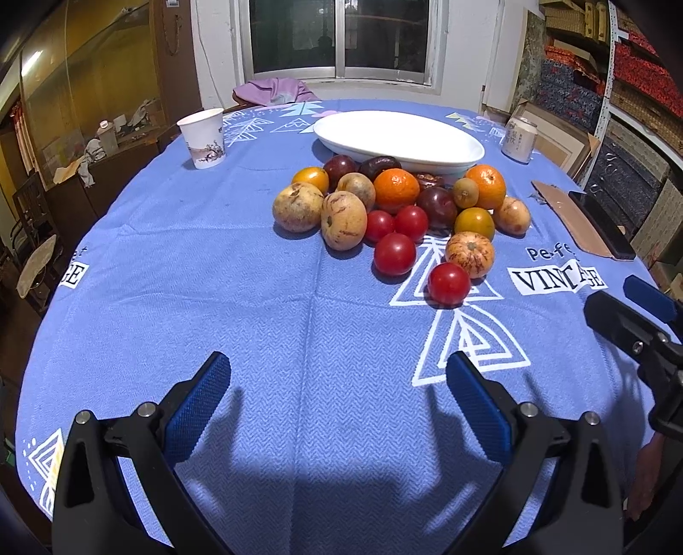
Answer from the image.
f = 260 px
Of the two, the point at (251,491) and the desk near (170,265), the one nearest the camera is the point at (251,491).
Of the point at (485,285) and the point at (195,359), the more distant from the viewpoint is the point at (485,285).
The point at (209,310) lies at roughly 17.1 cm from the camera.
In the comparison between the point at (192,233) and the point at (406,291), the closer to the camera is the point at (406,291).
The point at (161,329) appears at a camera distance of 15.7 cm.
